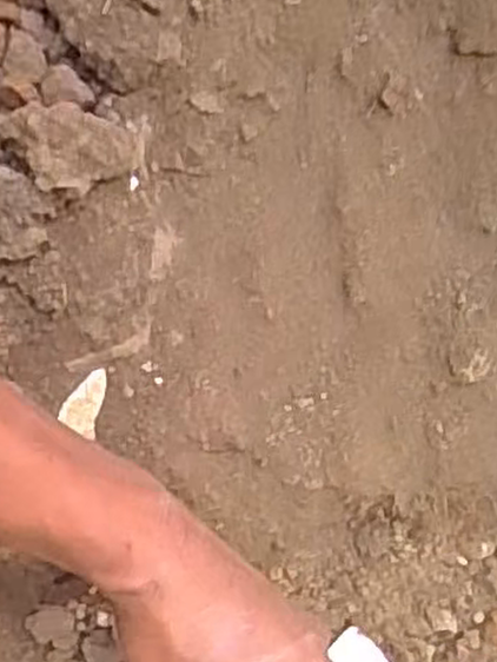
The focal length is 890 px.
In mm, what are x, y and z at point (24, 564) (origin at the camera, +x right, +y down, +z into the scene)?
(-114, 118, 447)

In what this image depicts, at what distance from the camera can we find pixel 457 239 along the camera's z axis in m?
0.446

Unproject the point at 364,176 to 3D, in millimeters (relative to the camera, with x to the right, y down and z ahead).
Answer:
(55, -72, 429)

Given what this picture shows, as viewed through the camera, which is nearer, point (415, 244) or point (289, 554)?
point (415, 244)

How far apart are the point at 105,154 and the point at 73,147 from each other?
13 millimetres

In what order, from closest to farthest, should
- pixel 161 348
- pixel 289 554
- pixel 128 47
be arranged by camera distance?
pixel 128 47 → pixel 161 348 → pixel 289 554

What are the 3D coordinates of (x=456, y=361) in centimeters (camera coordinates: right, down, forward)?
(10.7, 1.5, 45.3)

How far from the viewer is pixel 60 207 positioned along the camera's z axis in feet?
1.248

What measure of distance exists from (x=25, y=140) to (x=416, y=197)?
18.2 centimetres

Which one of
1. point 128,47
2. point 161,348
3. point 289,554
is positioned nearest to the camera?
point 128,47

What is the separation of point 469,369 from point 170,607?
0.677 feet

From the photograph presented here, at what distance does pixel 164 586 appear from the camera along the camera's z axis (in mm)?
332

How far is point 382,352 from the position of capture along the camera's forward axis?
452mm

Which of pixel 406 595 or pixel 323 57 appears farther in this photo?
pixel 406 595

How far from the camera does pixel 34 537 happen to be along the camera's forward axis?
12.53 inches

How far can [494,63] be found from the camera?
42.2cm

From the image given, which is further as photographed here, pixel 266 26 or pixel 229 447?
pixel 229 447

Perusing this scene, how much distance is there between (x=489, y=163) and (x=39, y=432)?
25.3cm

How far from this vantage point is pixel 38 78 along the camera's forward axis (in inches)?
15.16

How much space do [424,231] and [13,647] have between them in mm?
303

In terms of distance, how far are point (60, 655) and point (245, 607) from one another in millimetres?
167

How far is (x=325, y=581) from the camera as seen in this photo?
496 millimetres

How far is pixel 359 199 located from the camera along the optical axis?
431 mm
